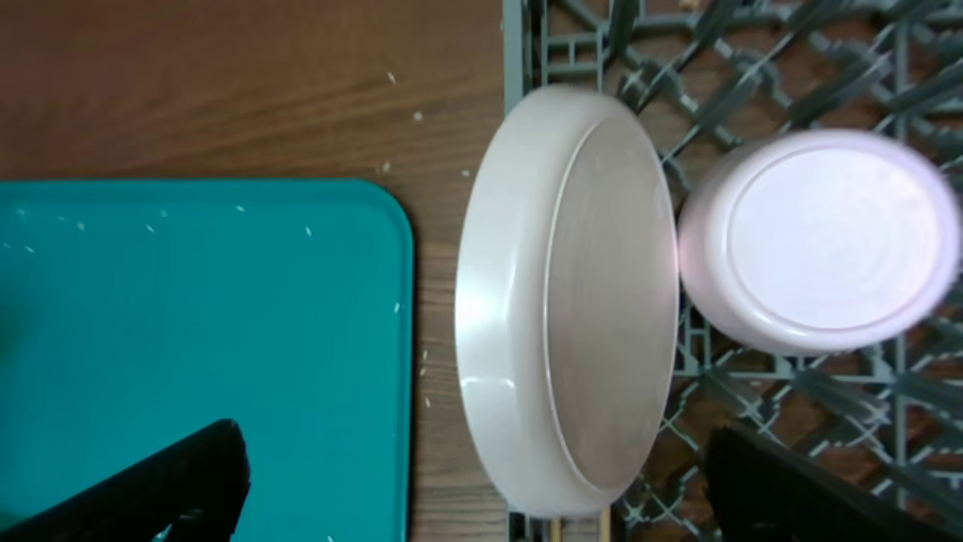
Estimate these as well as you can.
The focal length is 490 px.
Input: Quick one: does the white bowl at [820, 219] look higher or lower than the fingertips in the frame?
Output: higher
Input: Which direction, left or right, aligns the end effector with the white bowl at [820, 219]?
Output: right
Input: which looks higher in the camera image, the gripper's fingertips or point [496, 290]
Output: point [496, 290]
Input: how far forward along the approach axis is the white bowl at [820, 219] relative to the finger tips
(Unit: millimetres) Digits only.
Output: 130
